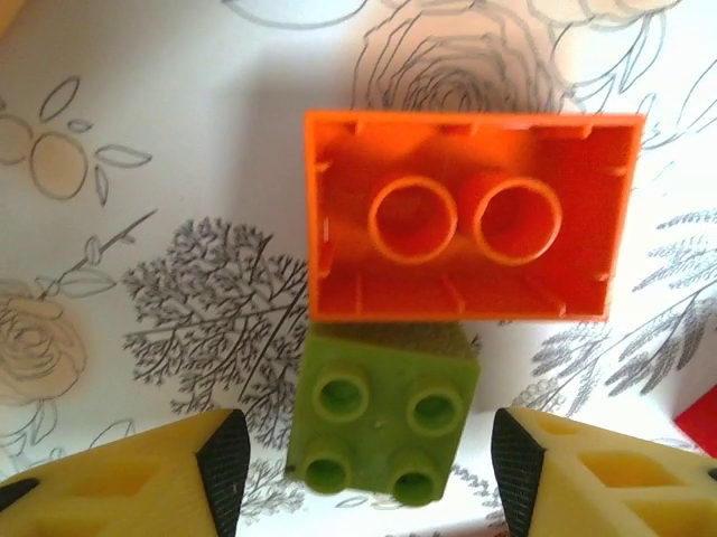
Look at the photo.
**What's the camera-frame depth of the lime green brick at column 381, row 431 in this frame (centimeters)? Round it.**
about 8 cm

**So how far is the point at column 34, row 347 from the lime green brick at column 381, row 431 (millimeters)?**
about 80 mm

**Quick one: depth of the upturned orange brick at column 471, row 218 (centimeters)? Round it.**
about 7 cm

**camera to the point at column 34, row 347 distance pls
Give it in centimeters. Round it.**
about 10 cm

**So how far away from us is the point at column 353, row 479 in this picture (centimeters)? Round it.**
about 8 cm

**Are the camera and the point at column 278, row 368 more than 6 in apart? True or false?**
false

